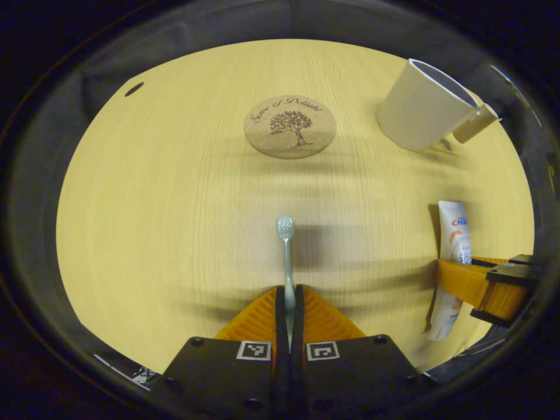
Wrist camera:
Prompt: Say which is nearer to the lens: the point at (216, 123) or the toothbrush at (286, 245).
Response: The toothbrush at (286, 245)

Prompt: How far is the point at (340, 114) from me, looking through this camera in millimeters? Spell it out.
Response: One hundred seventy-seven millimetres

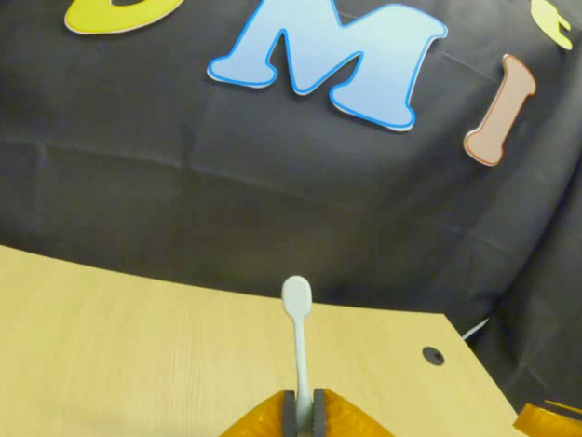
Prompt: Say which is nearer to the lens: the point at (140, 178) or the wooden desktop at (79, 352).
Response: The wooden desktop at (79, 352)

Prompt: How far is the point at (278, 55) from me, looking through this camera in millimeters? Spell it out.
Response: Four hundred eighty-three millimetres

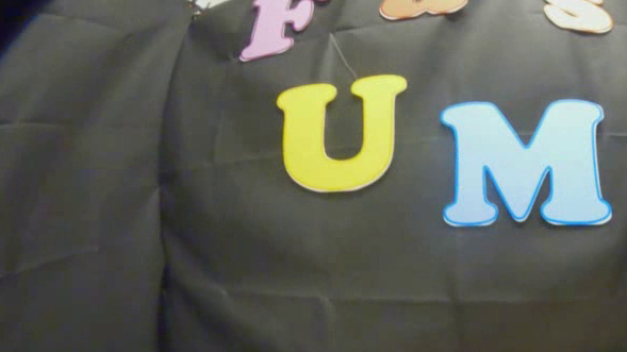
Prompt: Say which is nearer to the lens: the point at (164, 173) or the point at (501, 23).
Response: The point at (501, 23)

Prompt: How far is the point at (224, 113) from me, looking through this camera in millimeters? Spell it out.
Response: Eight hundred forty-four millimetres

